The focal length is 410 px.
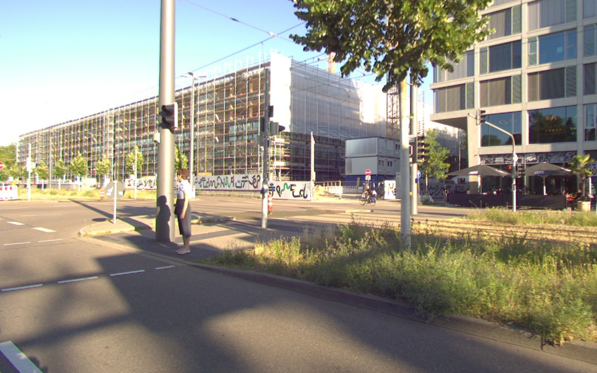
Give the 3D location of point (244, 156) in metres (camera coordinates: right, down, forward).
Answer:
(-9.28, -5.08, 70.58)

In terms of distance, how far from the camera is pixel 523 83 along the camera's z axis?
35.3 meters

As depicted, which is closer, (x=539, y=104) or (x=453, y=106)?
(x=539, y=104)

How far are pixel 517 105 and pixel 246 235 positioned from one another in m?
33.6

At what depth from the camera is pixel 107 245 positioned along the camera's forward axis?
9.73 m

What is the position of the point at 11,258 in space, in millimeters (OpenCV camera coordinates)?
(-5555, 1349, 8285)

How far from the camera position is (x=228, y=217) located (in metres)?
16.8

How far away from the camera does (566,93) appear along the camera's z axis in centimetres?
3311

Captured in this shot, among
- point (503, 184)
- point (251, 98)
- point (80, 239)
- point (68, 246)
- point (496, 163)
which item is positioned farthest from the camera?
point (251, 98)

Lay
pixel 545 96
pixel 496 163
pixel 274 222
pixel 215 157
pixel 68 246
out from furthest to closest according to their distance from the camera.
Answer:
pixel 215 157 → pixel 496 163 → pixel 545 96 → pixel 274 222 → pixel 68 246

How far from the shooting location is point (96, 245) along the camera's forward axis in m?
9.80

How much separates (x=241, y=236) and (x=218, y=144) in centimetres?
6594

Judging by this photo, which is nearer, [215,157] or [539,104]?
[539,104]

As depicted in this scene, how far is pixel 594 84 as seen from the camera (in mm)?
31759

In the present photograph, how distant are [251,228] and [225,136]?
62.0 meters

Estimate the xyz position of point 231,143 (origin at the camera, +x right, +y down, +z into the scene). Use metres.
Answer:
(-11.77, -7.46, 72.88)

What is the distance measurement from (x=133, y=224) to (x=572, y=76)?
35.7m

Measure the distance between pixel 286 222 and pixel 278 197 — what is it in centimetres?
3397

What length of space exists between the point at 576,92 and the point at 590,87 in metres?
0.99

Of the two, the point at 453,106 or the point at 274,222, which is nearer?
the point at 274,222

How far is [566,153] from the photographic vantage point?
3320 cm

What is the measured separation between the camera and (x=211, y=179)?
6130 cm

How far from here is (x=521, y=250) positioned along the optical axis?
6.90 metres
